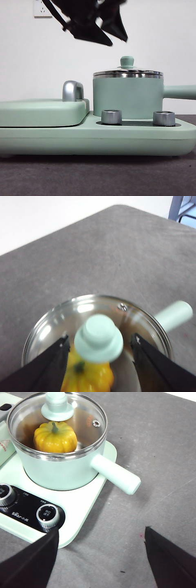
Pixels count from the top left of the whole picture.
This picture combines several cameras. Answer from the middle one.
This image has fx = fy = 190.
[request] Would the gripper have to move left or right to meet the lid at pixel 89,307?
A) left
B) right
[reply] A
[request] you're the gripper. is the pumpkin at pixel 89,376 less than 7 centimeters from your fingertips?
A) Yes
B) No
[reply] B
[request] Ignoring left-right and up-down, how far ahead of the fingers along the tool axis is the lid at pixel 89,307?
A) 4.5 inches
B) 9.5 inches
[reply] A
